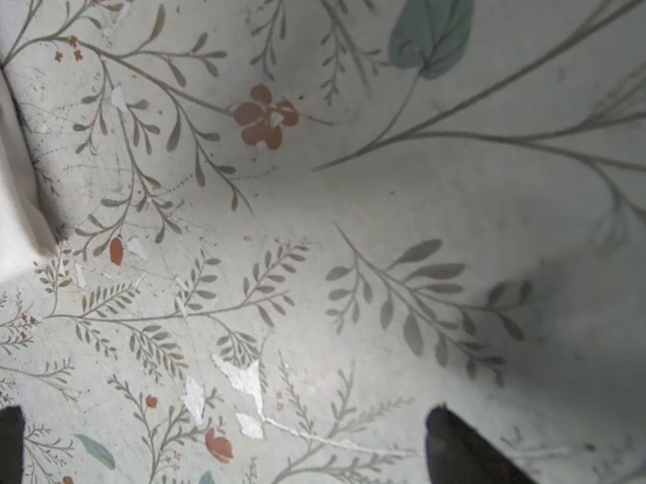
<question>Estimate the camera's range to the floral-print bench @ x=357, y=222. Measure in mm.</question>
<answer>119 mm</answer>
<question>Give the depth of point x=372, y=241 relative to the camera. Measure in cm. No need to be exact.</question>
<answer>12 cm</answer>
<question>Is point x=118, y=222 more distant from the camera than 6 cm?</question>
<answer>yes</answer>
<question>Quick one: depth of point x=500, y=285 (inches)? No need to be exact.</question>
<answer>5 in</answer>
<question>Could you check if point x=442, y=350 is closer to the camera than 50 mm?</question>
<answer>no</answer>
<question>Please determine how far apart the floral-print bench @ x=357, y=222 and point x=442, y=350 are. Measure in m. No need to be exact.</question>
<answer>0.04 m</answer>
